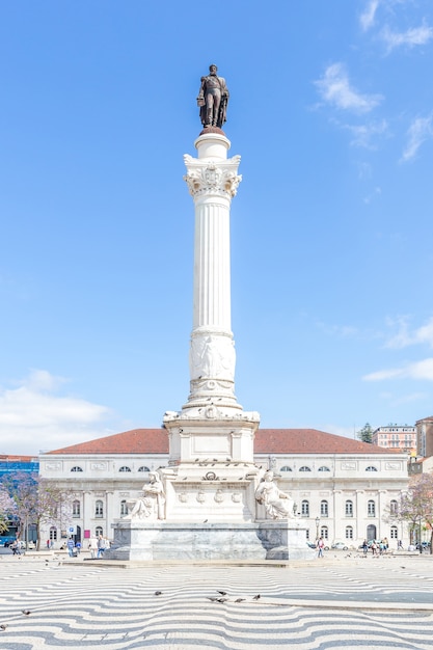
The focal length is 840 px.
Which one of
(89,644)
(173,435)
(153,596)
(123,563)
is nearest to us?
(89,644)

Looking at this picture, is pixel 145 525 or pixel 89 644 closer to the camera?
pixel 89 644

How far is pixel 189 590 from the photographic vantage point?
53.1 feet

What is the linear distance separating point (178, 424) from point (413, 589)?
1355cm

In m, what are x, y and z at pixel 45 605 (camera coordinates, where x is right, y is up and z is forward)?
(-2.93, -4.80, 14.27)

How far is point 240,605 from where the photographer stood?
13.3 meters

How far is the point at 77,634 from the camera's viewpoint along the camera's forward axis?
1060 centimetres

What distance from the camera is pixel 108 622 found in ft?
38.4

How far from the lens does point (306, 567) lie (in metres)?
25.8

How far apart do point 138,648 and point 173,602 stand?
14.4ft

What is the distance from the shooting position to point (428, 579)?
22031 millimetres

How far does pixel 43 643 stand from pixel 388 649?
13.3ft

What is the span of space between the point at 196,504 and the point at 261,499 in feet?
7.62

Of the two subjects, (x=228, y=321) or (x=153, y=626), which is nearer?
(x=153, y=626)

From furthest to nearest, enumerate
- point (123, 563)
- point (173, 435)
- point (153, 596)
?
point (173, 435)
point (123, 563)
point (153, 596)

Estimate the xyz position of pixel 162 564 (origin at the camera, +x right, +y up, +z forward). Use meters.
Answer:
(-1.63, -7.23, 25.23)

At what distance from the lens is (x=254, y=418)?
3038cm

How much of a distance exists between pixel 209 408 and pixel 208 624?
750 inches

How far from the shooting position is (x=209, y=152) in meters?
34.3

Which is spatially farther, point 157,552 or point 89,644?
point 157,552

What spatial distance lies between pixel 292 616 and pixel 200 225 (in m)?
22.6

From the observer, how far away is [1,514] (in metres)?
60.8

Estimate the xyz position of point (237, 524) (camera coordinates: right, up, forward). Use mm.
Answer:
(678, -6525, 27281)
